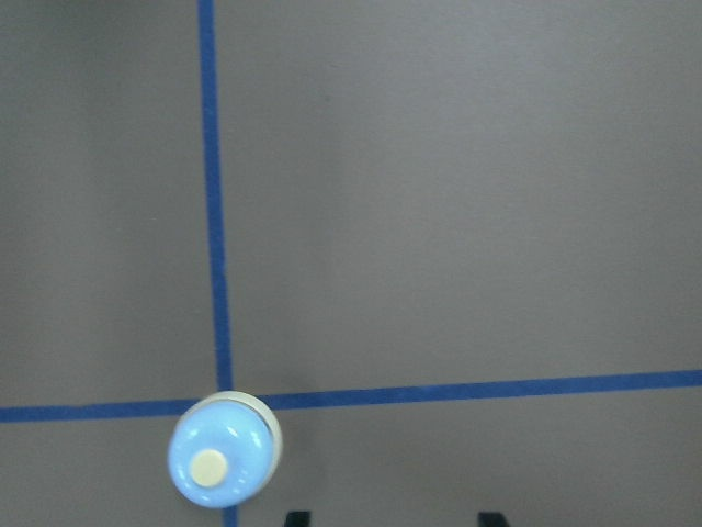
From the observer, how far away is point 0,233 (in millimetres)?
327

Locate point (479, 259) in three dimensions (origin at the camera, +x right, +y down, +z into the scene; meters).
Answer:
(0.079, -0.001, 0.309)

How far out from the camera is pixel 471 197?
310 millimetres

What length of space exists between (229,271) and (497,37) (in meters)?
0.219

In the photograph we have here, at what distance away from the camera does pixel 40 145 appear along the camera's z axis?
1.071 feet

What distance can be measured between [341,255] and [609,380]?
0.178 meters

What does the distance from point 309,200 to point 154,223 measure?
0.100 meters

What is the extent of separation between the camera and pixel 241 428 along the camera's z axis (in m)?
0.286

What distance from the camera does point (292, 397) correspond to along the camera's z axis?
1.034ft

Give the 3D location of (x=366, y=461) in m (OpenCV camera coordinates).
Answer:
(0.010, 0.123, 0.312)

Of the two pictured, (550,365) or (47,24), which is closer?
(550,365)

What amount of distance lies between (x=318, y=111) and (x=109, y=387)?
21.9 cm

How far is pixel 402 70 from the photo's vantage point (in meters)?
0.313

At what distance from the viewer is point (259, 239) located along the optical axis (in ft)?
1.041

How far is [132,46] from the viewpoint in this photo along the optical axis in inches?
12.72

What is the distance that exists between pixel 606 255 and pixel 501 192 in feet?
0.239

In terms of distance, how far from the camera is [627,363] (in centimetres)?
30.4

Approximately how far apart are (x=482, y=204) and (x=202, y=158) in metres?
0.177

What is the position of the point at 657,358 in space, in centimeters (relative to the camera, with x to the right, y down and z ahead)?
(18.4, 5.8, 30.3)
